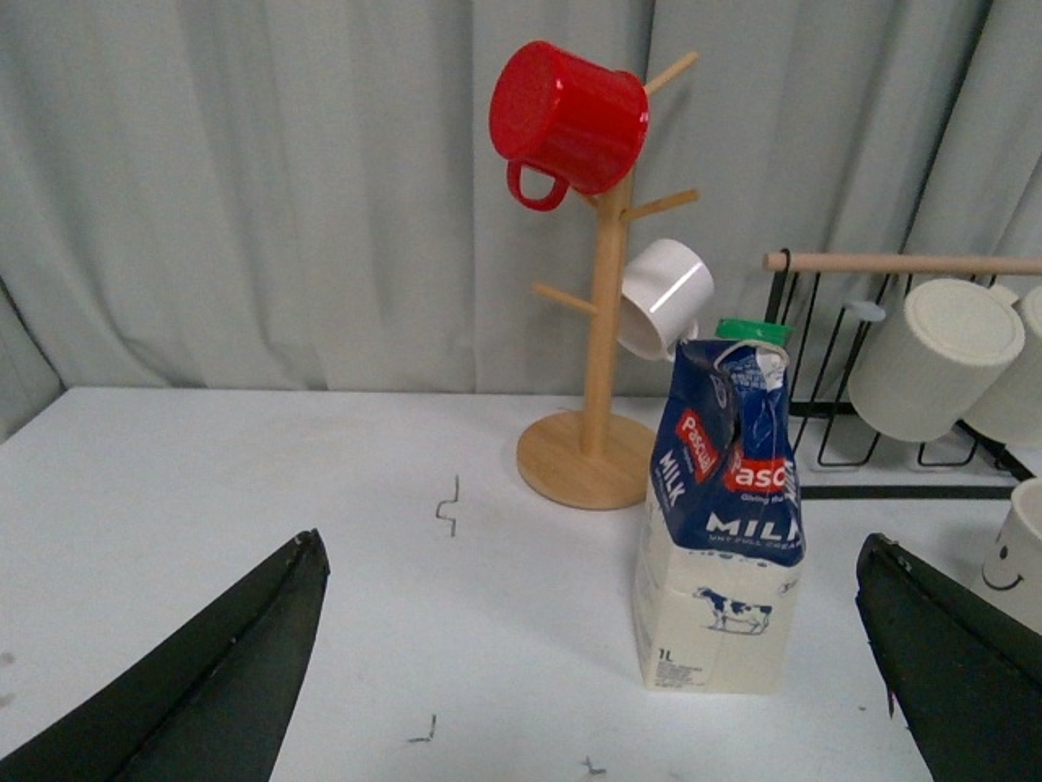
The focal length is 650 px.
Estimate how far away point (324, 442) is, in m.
0.563
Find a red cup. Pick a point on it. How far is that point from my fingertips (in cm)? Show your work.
Where the fingertips would meet: at (577, 538), depth ≈ 10.2 cm
Red cup: at (565, 114), depth ≈ 34.8 cm
Ahead = object depth − fingertip depth = 34.8 − 10.2 = 24.6 cm
Right of the fingertips ≈ 1.5 cm
Down from the fingertips ≈ -17.5 cm
Total distance = √(ahead² + right² + down²) = √(24.6² + 1.5² + (-17.5)²) = 30.2 cm
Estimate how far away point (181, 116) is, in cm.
46.9
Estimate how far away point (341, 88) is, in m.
0.456
